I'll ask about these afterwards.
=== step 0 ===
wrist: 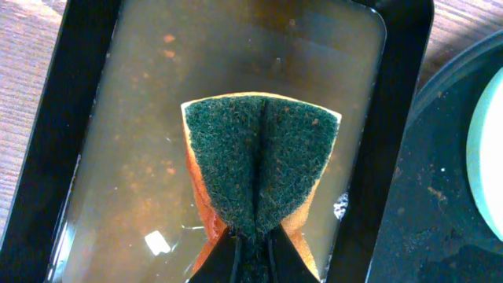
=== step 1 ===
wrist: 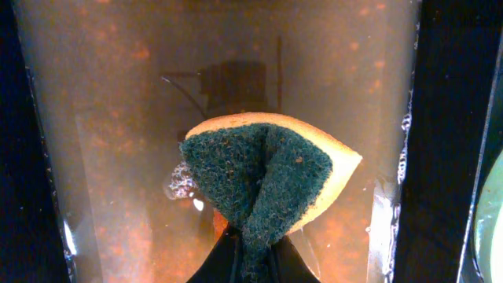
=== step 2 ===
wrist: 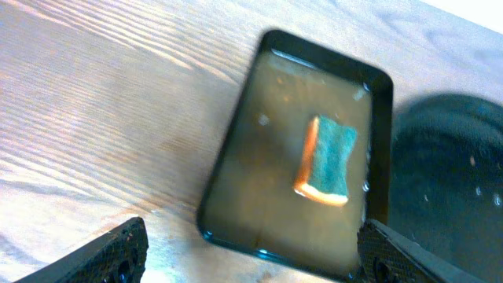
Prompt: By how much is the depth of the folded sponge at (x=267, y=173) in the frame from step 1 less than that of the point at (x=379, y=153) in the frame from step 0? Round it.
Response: 8 centimeters.

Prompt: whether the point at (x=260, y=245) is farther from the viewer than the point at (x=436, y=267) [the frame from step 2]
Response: Yep.

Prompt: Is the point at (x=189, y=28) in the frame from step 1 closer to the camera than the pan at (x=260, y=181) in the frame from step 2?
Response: Yep.

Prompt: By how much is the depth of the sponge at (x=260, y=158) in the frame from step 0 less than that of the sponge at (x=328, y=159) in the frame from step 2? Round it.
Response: 20 centimeters.

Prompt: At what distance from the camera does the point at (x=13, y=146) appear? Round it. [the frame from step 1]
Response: 11 centimeters.

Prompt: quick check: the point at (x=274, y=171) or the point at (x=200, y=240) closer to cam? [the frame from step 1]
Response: The point at (x=274, y=171).

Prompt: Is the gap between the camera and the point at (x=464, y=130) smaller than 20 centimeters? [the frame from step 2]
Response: Nope.

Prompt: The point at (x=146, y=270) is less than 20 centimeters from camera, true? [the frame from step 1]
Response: Yep.

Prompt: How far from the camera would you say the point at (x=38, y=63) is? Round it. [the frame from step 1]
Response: 11 centimeters.

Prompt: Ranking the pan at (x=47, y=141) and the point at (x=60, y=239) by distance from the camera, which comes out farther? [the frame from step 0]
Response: The point at (x=60, y=239).

